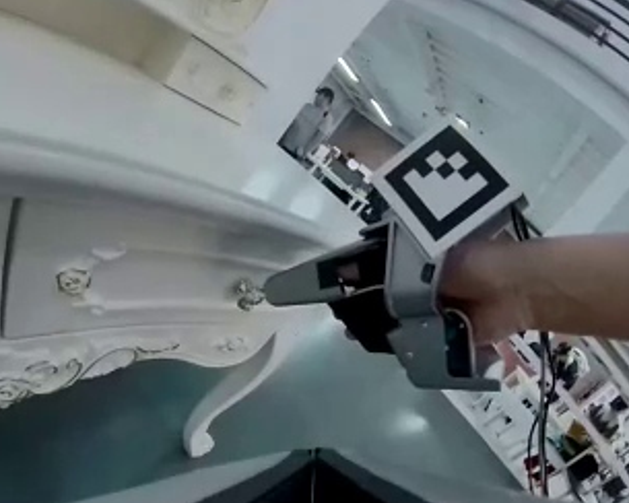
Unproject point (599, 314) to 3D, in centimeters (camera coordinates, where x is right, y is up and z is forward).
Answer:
(17.1, -3.2, 14.5)

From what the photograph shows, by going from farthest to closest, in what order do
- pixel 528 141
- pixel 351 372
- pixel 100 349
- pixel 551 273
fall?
pixel 528 141 > pixel 351 372 > pixel 100 349 > pixel 551 273

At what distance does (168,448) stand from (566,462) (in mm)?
2668

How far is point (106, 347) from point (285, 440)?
0.98m

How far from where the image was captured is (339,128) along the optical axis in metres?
5.01

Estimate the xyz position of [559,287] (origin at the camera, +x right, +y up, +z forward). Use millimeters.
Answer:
(143, -17, 153)

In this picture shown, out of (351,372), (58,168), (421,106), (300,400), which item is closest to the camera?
(58,168)

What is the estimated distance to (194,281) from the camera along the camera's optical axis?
270mm

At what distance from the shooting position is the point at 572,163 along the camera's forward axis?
270.4 cm

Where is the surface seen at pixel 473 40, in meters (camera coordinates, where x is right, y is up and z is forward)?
(1.394, 1.946, 2.414)

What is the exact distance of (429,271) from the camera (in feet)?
0.54

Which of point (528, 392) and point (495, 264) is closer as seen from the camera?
point (495, 264)

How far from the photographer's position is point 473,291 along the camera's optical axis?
17.4 centimetres

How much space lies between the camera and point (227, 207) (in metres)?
0.22

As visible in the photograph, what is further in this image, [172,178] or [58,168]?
[172,178]

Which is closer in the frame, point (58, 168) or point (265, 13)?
point (58, 168)

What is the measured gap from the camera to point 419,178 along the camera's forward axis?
17.4 cm

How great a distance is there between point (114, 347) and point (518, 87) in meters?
3.48

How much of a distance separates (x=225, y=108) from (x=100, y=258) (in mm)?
375

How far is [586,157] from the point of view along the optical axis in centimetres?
240.6

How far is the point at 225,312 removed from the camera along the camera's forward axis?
32.7 centimetres

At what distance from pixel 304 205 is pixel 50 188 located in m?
0.24

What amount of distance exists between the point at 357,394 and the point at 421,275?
5.344ft
